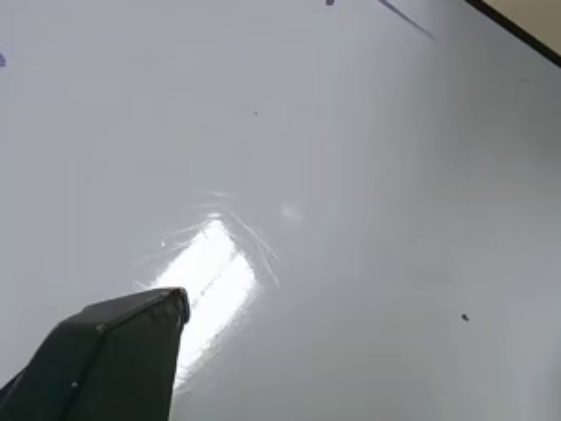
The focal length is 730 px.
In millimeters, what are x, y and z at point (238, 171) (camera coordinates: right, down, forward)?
(-9, -8, 155)

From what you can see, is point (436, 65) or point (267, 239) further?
point (436, 65)

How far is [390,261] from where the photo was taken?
15.4 centimetres

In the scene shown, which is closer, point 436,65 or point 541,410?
point 541,410

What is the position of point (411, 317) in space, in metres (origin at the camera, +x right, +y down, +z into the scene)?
(0.027, 0.022, 0.147)

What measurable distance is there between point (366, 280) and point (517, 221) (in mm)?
48

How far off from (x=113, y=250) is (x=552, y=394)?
0.306 feet

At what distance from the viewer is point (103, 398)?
0.07m

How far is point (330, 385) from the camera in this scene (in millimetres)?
133

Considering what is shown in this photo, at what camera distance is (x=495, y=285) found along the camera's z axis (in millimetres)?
158

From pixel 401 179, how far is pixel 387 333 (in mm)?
41

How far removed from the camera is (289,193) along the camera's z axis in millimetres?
156

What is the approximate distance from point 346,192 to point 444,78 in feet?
0.18

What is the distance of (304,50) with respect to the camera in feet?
0.60

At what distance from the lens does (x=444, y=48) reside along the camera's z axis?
0.20 m

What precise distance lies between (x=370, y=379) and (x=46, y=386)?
78 millimetres

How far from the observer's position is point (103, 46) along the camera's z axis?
0.16m

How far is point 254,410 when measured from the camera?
0.407 ft

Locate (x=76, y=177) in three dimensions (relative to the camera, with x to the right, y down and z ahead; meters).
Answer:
(-0.038, -0.006, 0.142)

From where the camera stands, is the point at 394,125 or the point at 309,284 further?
the point at 394,125

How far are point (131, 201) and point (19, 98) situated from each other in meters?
0.03
